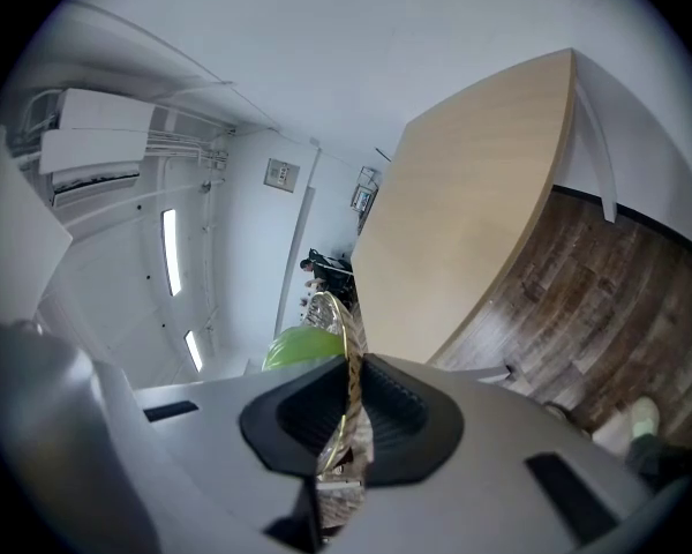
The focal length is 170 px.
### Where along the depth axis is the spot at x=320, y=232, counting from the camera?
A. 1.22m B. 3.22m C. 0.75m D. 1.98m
B

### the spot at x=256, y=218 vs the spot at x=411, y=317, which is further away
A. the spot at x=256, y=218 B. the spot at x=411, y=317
A

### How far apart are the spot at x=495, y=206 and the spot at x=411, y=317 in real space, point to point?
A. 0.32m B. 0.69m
A

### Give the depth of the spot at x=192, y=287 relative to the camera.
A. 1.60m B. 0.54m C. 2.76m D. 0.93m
C

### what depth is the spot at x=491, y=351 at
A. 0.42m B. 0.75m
B

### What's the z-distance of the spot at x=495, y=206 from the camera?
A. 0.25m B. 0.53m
A

